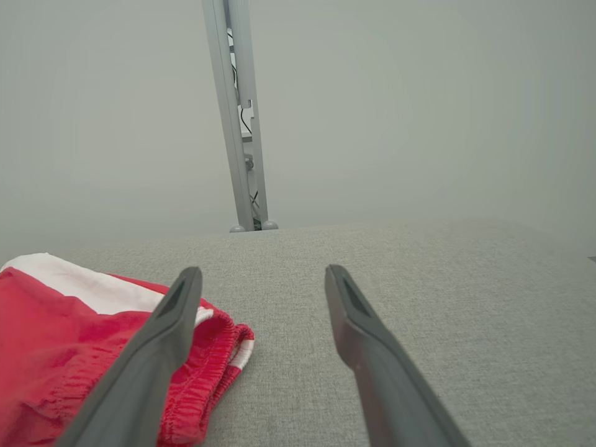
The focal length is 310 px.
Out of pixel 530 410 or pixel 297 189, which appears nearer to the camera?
pixel 530 410

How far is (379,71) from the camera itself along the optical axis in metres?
0.620

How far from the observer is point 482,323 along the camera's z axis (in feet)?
0.782

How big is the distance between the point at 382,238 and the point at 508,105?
19.53 inches

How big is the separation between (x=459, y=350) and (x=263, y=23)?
600 millimetres

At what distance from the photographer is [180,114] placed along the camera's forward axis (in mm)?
604

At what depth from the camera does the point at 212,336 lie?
184mm

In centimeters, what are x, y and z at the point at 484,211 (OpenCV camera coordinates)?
(42.1, -2.6, 74.8)

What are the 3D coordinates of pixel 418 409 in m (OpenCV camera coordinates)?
(0.023, 0.036, 0.059)

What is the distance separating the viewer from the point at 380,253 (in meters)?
0.336

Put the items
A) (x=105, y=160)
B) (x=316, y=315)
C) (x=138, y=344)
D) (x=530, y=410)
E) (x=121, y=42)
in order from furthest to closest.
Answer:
1. (x=105, y=160)
2. (x=121, y=42)
3. (x=316, y=315)
4. (x=530, y=410)
5. (x=138, y=344)

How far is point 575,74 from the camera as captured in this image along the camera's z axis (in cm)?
64.7

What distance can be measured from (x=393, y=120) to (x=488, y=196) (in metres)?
0.288

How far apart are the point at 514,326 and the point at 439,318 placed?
52 mm

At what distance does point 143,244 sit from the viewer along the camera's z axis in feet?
1.246

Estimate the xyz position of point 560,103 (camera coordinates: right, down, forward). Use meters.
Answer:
(0.517, -0.235, 0.668)

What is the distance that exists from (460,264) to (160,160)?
0.577 m

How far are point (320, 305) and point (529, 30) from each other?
0.680 m

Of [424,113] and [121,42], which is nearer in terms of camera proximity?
[121,42]

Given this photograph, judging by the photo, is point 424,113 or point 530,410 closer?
point 530,410

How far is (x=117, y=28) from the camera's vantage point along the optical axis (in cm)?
53.6

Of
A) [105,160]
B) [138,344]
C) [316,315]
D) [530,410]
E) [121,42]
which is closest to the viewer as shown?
[138,344]

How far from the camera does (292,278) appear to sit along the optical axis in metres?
0.294
